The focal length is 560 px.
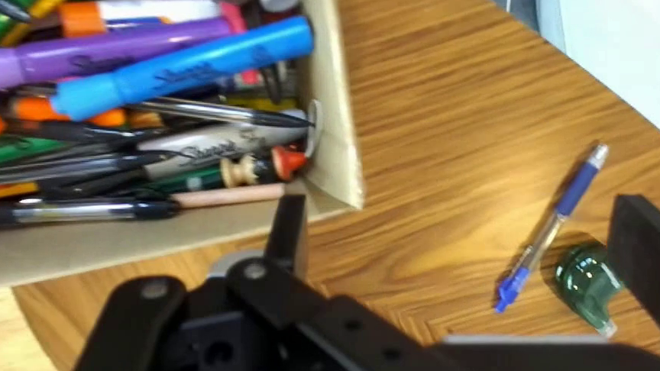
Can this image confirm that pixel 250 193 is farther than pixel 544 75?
No

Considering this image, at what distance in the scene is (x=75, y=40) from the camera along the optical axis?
252 millimetres

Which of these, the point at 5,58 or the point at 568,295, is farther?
the point at 568,295

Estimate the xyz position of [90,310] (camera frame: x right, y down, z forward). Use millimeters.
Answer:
(-150, 78, 364)

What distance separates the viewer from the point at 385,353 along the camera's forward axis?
86mm

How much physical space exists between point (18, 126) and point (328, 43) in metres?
0.151

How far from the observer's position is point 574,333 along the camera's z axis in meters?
0.430

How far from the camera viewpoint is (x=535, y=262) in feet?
1.301

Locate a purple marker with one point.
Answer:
[83, 53]

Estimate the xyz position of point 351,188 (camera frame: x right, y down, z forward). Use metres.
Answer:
(0.010, 0.001, 0.258)

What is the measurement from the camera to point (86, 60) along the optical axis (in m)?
0.253

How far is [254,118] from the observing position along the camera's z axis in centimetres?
27.9

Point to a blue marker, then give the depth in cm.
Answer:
(191, 65), 25.9 cm

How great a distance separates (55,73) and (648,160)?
383 millimetres

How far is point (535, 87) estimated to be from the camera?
14.42 inches

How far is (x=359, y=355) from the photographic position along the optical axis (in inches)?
3.36

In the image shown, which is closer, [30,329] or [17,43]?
[17,43]

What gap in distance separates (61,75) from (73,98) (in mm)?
12

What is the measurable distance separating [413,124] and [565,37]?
20.12 inches
